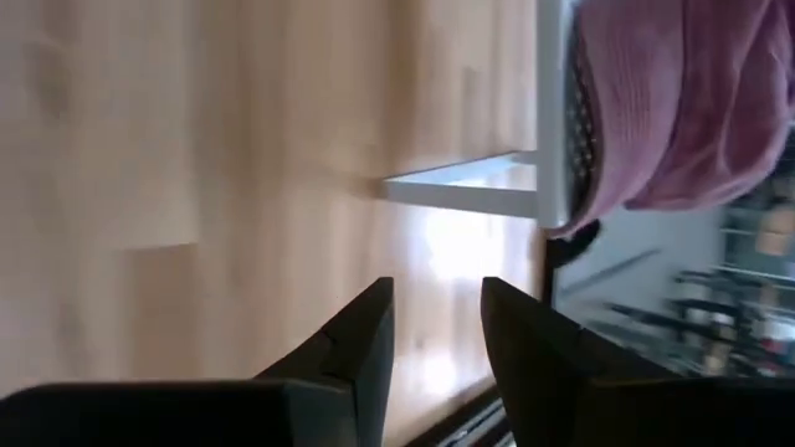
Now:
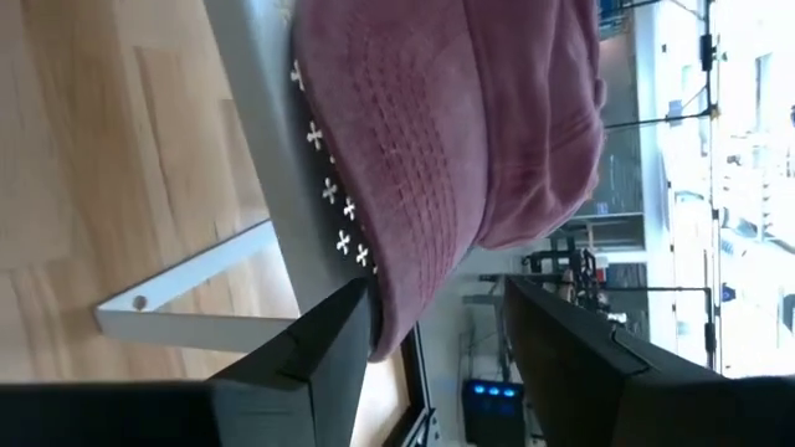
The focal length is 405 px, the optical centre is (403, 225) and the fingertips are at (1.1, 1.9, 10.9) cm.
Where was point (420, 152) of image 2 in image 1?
[636, 96]
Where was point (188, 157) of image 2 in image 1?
[440, 102]
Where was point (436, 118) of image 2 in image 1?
[647, 81]
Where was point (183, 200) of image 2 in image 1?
[433, 131]
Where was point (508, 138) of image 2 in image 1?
[696, 104]
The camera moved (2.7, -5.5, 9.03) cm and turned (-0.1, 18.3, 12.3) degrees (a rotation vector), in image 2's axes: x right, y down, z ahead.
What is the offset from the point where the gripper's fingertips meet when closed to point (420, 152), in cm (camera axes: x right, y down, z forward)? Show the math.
Match in image 1: (636, 96)
Lens distortion: small
Without the rotation = (636, 96) rotated by (0.1, -18.3, -12.3) degrees = (459, 80)
Parallax in y = 80 - 152 = -72 px
Pixels from centre = 80 - 225 = -145 px
Depth = (focal length * move down - pixels from centre * move ahead) / parallax = (405 * (-5.5) - (-145) * 9.03) / (-72) = (-2227.5 - (-1309.35)) / (-72) = -918.15 / (-72) = 12.8 cm
Right of the camera = (x - centre x) * depth / focal length = (420 - 403) * 12.8 / 405 = 0.5 cm
Down from the camera = (y - centre y) * depth / focal length = (152 - 225) * 12.8 / 405 = -2.3 cm
From the fingertips = (right, down, depth) - fingertips = (0.5, -2.3, 12.8) - (1.1, 1.9, 10.9) = (-0.6, -4.2, 1.9) cm
Between the fingers? no
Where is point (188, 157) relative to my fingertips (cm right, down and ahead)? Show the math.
Match in image 1: (440, 102)
Lens distortion: small
Without the rotation = (440, 102) rotated by (0.1, -18.3, -12.3) degrees = (281, 106)
Parallax in x = 281 - 188 = 93 px
Pixels from centre = 281 - 403 = -122 px
Depth = (focal length * move right - pixels from centre * move ahead) / parallax = (405 * 2.7 - (-122) * 9.03) / 93 = (1093.5 - (-1101.66)) / 93 = 2195.16 / 93 = 23.6 cm
Right of the camera = (x - centre x) * depth / focal length = (188 - 403) * 23.6 / 405 = -12.5 cm
Down from the camera = (y - centre y) * depth / focal length = (157 - 225) * 23.6 / 405 = -4.0 cm
From the fingertips = (right, down, depth) - fingertips = (-12.5, -4.0, 23.6) - (1.1, 1.9, 10.9) = (-13.6, -5.9, 12.7) cm
Between the fingers? no
